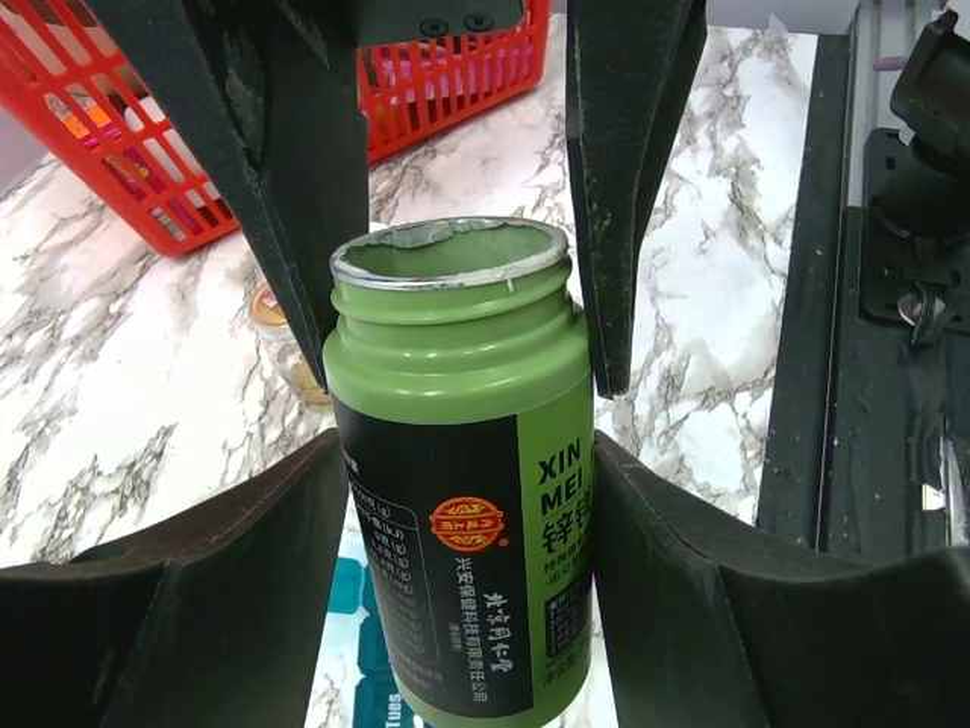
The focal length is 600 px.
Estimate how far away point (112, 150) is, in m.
0.394
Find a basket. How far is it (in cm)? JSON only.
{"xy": [71, 90], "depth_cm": 36.4}
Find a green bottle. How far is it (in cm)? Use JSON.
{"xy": [456, 355], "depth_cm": 8.8}
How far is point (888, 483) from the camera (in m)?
0.340
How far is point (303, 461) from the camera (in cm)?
11.8
